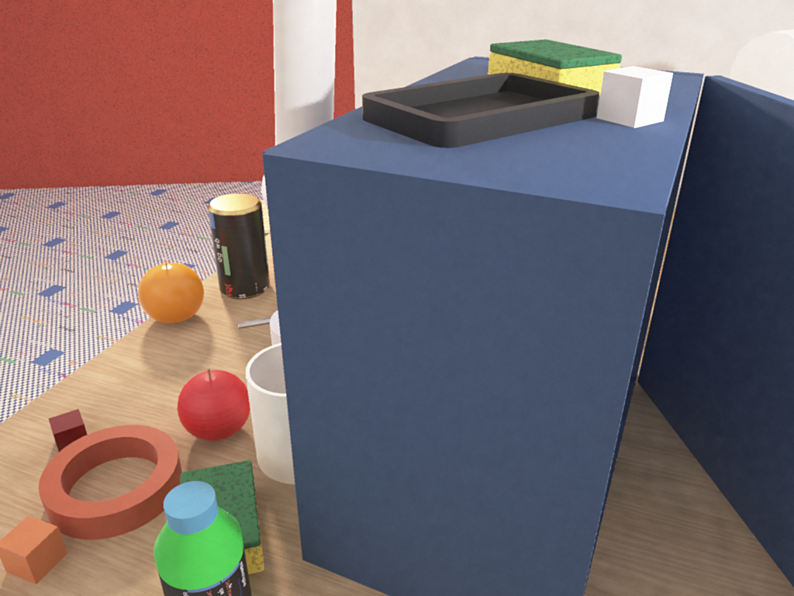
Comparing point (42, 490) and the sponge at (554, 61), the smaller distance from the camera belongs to the sponge at (554, 61).
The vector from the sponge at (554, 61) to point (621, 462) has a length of 0.353 m.
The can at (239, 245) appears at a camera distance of 0.808 m.
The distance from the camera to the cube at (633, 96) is 0.389 m.
